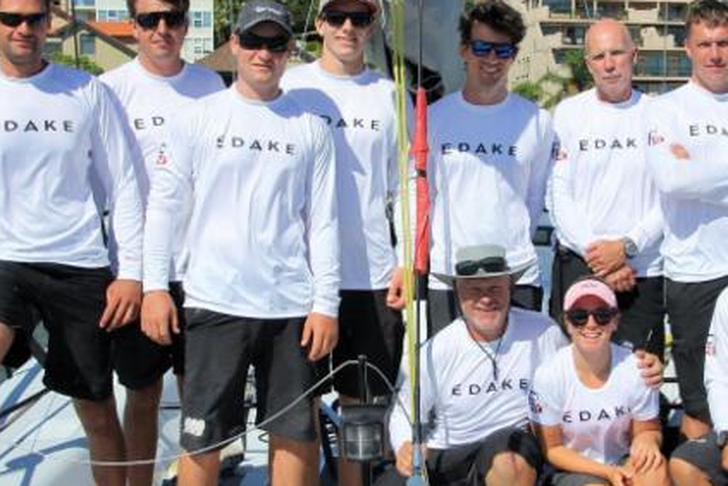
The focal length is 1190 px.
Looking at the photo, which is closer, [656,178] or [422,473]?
[422,473]

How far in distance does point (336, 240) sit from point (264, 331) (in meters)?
0.43

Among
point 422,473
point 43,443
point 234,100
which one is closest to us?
point 422,473

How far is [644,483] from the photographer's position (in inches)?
173

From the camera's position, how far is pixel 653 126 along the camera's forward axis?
16.1 ft

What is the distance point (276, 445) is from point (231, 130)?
1.21 metres

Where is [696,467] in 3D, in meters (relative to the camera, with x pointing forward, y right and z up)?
(4.30, 1.21, -0.82)

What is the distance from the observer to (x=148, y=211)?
14.5 ft

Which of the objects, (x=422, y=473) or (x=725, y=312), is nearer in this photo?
(x=422, y=473)

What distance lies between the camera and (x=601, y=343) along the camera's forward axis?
14.8ft

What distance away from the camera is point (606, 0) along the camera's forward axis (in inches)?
2334

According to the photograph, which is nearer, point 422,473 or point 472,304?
point 422,473

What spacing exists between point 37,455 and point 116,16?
72.3m

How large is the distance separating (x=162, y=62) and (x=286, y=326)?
133cm

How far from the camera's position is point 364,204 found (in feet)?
15.4

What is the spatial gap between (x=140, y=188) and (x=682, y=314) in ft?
7.54

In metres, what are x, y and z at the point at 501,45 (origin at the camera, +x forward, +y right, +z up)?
(4.78, 0.56, 0.80)

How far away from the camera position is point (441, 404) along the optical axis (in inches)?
182

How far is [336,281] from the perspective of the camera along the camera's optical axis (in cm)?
442

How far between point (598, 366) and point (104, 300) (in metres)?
1.88

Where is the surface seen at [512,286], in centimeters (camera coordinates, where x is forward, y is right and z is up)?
(489, 61, -18)

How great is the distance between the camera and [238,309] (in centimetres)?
433

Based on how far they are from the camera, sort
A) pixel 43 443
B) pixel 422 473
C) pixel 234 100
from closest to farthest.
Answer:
pixel 422 473 → pixel 234 100 → pixel 43 443
